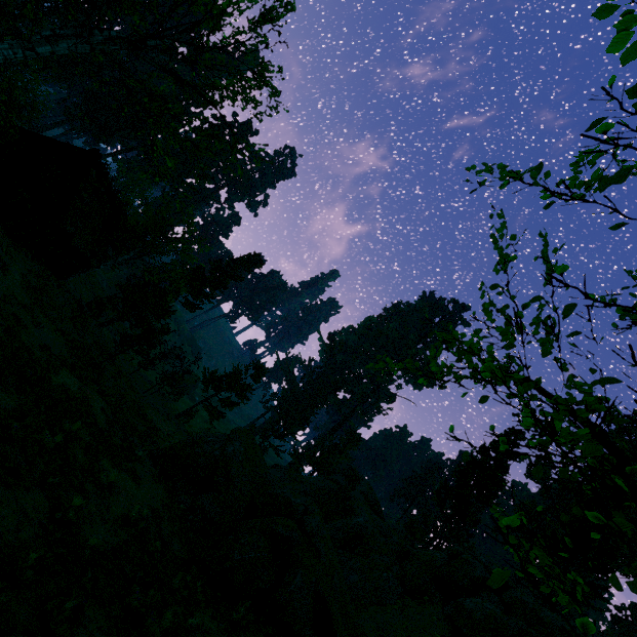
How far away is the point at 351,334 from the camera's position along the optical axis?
240 ft

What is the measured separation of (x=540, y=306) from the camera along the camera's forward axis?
4.21m

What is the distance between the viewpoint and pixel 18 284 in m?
19.0

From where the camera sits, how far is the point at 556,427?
2647 mm

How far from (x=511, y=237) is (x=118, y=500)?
13.3 m

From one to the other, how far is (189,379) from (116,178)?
43.6 meters

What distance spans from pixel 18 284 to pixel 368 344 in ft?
201

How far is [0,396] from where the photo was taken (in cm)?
845

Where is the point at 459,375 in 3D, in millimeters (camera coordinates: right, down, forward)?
(2498, 1024, 5857)

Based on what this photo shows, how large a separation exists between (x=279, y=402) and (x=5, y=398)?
6590 cm

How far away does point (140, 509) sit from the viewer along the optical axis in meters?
11.9

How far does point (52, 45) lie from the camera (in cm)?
1303

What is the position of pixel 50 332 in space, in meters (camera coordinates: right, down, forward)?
(-15.56, 0.85, 18.94)

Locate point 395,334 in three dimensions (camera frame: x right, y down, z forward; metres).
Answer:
(15.62, 3.38, 66.63)

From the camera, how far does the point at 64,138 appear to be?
78.8m

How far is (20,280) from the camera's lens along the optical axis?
64.2ft

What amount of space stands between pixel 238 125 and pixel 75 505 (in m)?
83.1
